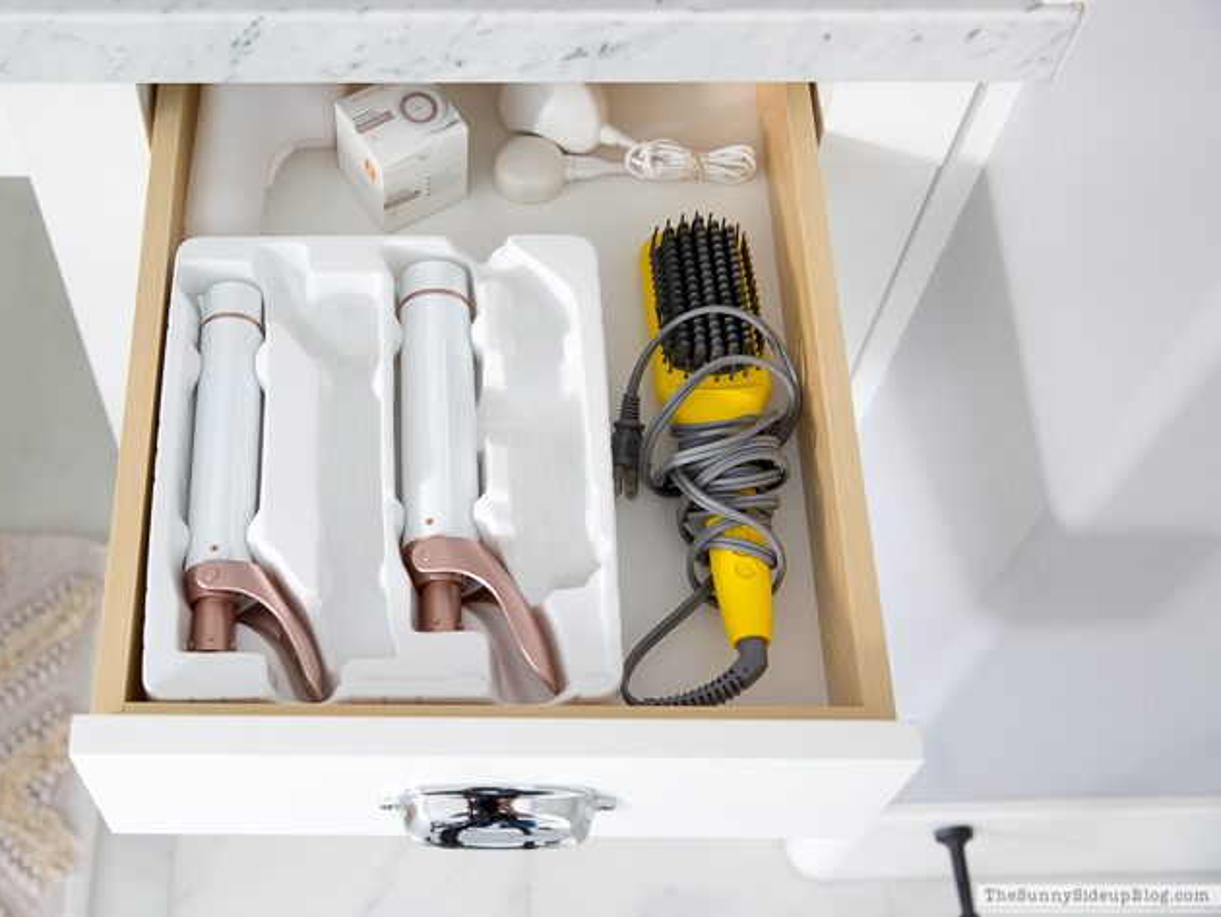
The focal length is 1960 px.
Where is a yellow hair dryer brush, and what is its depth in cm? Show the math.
Pixel: (714, 439)
Endpoints: (698, 218), (725, 698)
Span in pixels = √((725 - 698)² + (698 - 218)²) = 481 px
True span ≈ 26.9 cm
Distance from the camera = focal length × true span / span in pixels = 1960 × 26.9 / 481 = 109.6 cm
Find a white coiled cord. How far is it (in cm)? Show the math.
Pixel: (685, 159)
Endpoints: (603, 134), (756, 169)
Span in pixels = √((756 - 603)² + (169 - 134)²) = 157 px
True span ≈ 9.6 cm
Distance from the camera = focal length × true span / span in pixels = 1960 × 9.6 / 157 = 119.8 cm
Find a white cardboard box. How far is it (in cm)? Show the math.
Pixel: (402, 152)
Endpoints: (373, 86), (431, 212)
Span in pixels = √((431 - 373)² + (212 - 86)²) = 139 px
True span ≈ 8.2 cm
Distance from the camera = focal length × true span / span in pixels = 1960 × 8.2 / 139 = 115.6 cm
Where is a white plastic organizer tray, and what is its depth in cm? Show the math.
Pixel: (357, 472)
Endpoints: (392, 239), (404, 700)
Span in pixels = √((404 - 392)² + (700 - 239)²) = 461 px
True span ≈ 25.1 cm
Distance from the camera = focal length × true span / span in pixels = 1960 × 25.1 / 461 = 106.7 cm
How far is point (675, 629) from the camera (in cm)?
107.9
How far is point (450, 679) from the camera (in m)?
0.996
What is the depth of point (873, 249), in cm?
125.9
